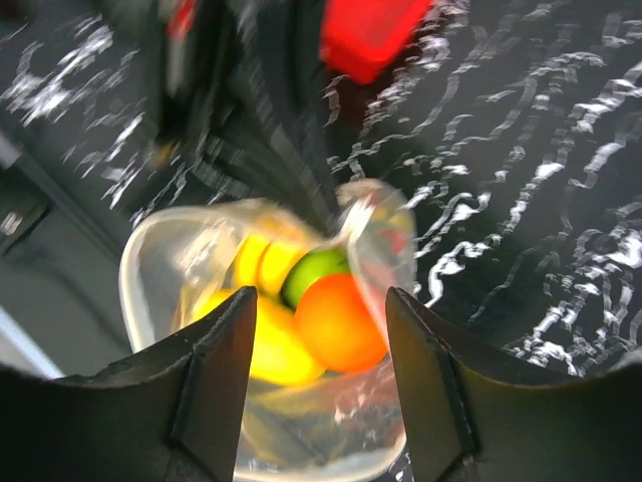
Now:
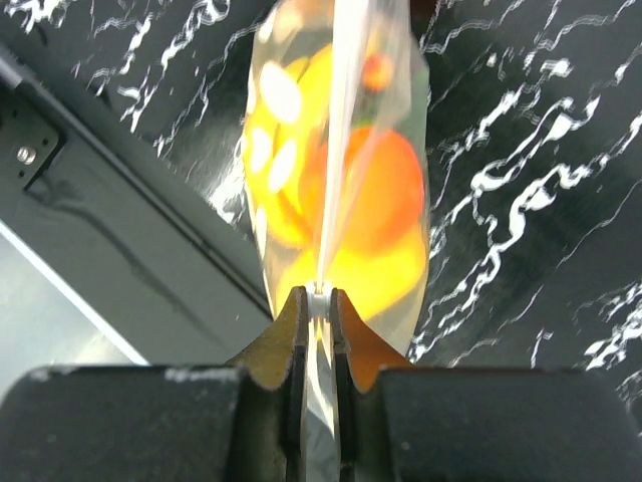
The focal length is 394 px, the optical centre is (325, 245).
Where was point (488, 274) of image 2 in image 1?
hidden
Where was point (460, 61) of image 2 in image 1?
[385, 162]
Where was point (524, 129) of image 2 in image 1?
[434, 212]
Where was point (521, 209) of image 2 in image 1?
[438, 274]
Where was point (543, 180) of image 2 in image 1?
[452, 252]
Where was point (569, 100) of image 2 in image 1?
[467, 193]
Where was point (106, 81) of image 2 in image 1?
[92, 167]
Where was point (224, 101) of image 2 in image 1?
[195, 186]
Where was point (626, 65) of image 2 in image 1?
[503, 169]
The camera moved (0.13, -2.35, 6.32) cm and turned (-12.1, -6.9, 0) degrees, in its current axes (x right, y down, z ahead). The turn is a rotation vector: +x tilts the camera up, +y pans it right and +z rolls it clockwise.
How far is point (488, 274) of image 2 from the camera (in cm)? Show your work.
In image 1: hidden, so can't triangulate
Depth by eye ≈ 34.3 cm
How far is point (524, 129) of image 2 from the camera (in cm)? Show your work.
In image 1: (434, 212)
Lens distortion: small
Without the rotation = (434, 212) rotated by (12.1, 6.9, 0) degrees = (493, 122)
Shift in x = 493 - 524 = -31 px
Pixels from centre = 493 - 325 = 168 px
Depth = (focal length · move right - pixels from centre · move ahead) / shift = (394 · 0.13 - 168 · 6.32) / (-31) = (51.22 - 1061.76) / (-31) = -1010.54 / (-31) = 32.6 cm
